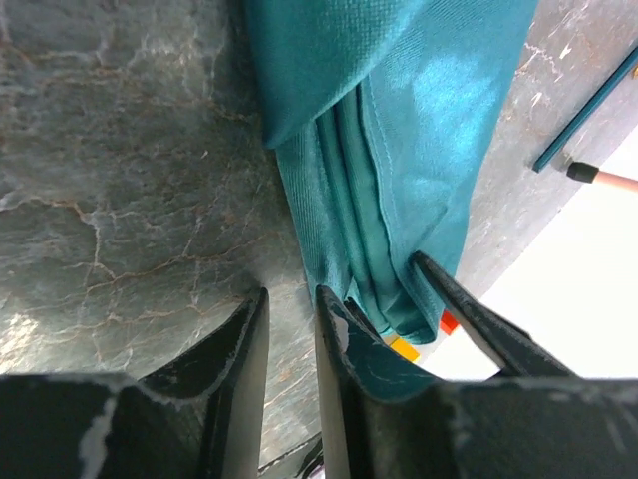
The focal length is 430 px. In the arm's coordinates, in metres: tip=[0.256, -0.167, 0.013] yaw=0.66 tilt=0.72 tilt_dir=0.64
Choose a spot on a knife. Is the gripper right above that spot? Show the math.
Knife: pixel (603, 95)
Where the gripper would land: (276, 282)
Error right in the picture ~ 0.303 m
Error up in the picture ~ -0.050 m (measured parallel to the ground, though from here the point appears above the landing spot)
Picture right, in the arm's axes = (cos(yaw), sin(yaw)) = (cos(0.66), sin(0.66)) = (0.790, 0.613)
Picture up, in the arm's axes = (-sin(yaw), cos(yaw)) = (-0.613, 0.790)
Move = error right * picture right + error up * picture up = 0.303 * (0.790, 0.613) + (-0.050) * (-0.613, 0.790) = (0.270, 0.146) m
Target = tip + move = (0.256, -0.167) + (0.270, 0.146) = (0.526, -0.021) m
Length of the move = sqrt(0.270**2 + 0.146**2) = 0.307 m
Lined up (within 0.02 m)? 0.307 >= 0.02, so no
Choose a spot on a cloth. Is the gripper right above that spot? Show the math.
Cloth: pixel (384, 149)
Where the gripper would land: (276, 282)
Error right in the picture ~ 0.030 m
Error up in the picture ~ 0.052 m
Picture right, in the arm's axes = (cos(yaw), sin(yaw)) = (cos(0.66), sin(0.66)) = (0.790, 0.613)
Picture up, in the arm's axes = (-sin(yaw), cos(yaw)) = (-0.613, 0.790)
Move = error right * picture right + error up * picture up = 0.030 * (0.790, 0.613) + 0.052 * (-0.613, 0.790) = (-0.008, 0.059) m
Target = tip + move = (0.256, -0.167) + (-0.008, 0.059) = (0.248, -0.108) m
Length of the move = sqrt((-0.008)**2 + 0.059**2) = 0.060 m
Lined up (within 0.02 m)? 0.060 >= 0.02, so no
